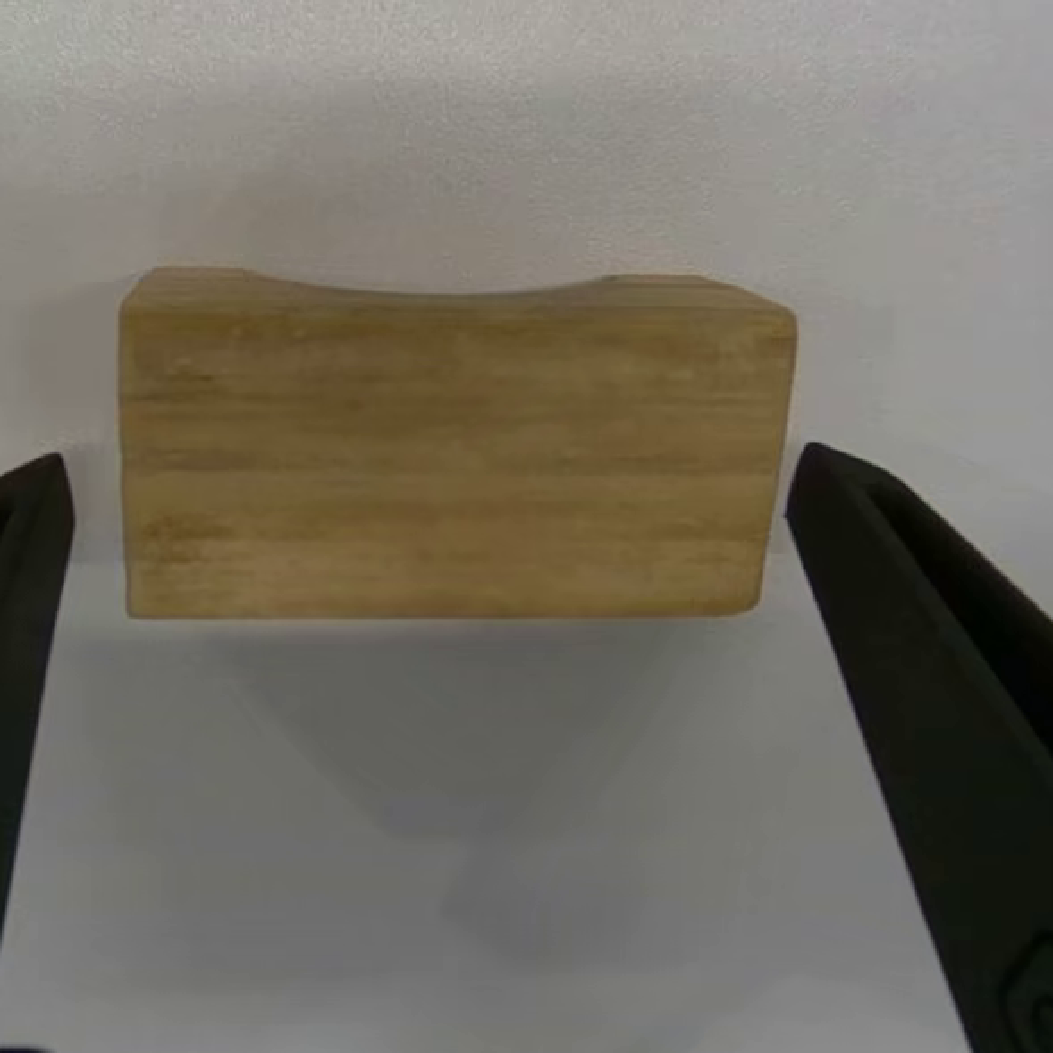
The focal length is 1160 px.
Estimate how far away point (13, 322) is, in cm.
12.2
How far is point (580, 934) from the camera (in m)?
0.149
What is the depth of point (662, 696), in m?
0.139
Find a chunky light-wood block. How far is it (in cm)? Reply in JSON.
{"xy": [410, 456], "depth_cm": 10.1}
